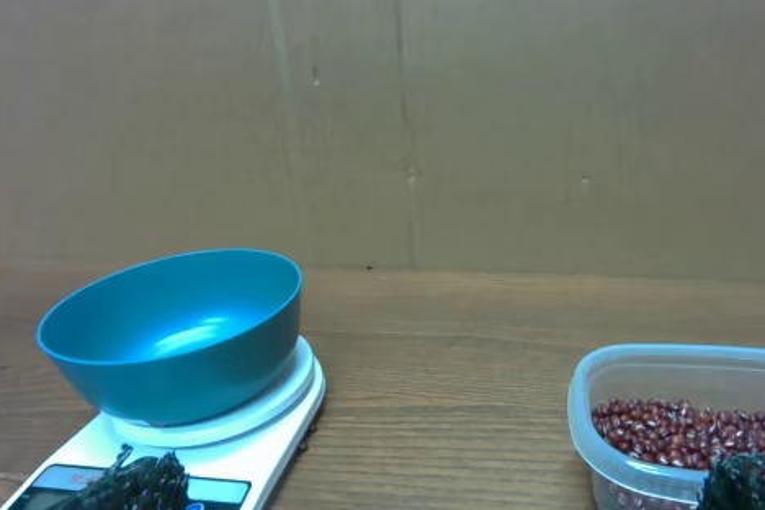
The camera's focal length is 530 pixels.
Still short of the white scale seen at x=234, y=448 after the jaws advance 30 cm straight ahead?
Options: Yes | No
No
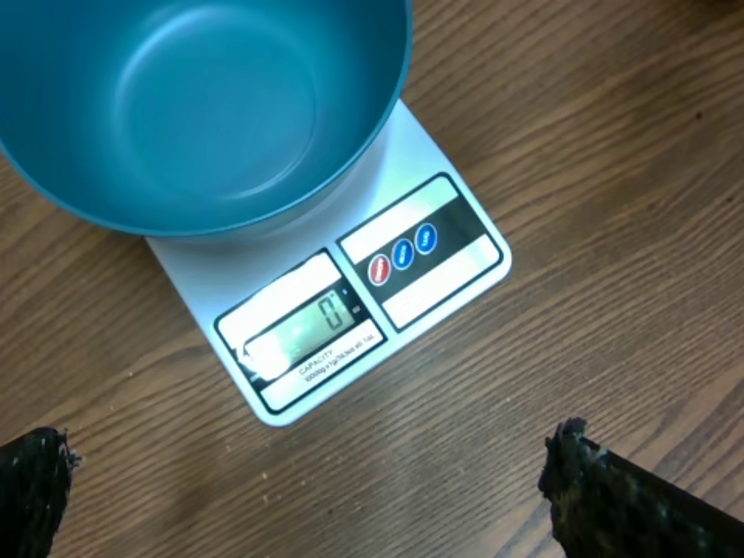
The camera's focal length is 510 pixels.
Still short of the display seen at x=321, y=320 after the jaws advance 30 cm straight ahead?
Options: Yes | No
No
